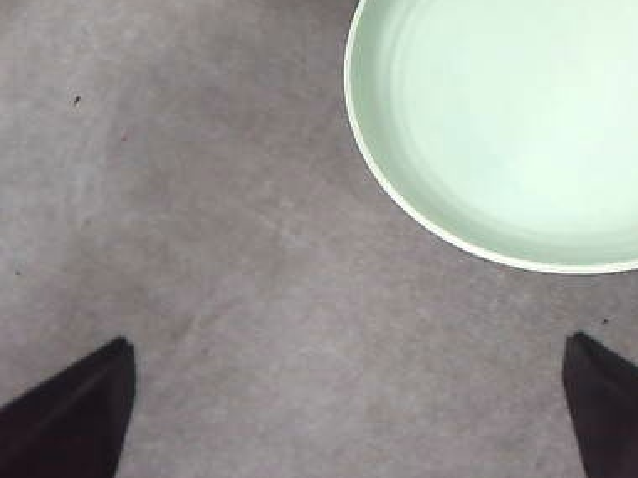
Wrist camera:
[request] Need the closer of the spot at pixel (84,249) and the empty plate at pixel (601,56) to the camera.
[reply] The empty plate at pixel (601,56).
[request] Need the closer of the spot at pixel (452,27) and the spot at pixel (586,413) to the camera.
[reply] The spot at pixel (586,413).
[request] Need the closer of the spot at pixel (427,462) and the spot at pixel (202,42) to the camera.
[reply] The spot at pixel (427,462).
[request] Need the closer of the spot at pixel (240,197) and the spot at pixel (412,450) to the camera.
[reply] The spot at pixel (412,450).
